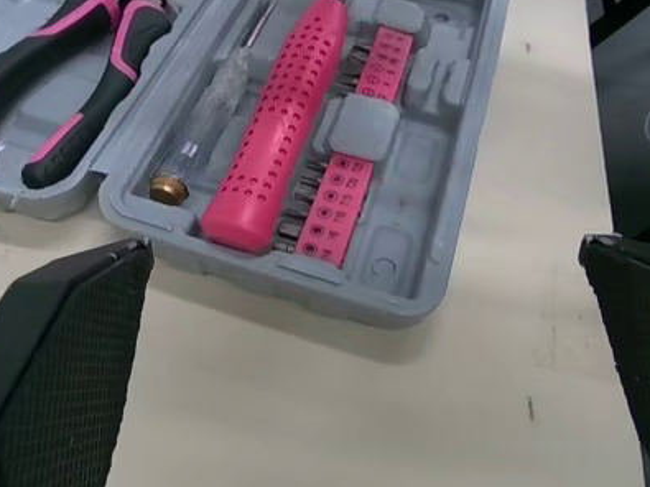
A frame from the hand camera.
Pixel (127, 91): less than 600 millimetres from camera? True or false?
True.
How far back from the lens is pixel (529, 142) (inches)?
Pixel (529, 142) sits about 10.8 inches away.
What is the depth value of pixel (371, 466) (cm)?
Depth: 19.5 centimetres.
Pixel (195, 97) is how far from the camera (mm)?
Maybe 253 millimetres.
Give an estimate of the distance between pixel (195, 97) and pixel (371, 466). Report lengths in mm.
approx 151 millimetres
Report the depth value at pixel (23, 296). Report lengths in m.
Maybe 0.072 metres.
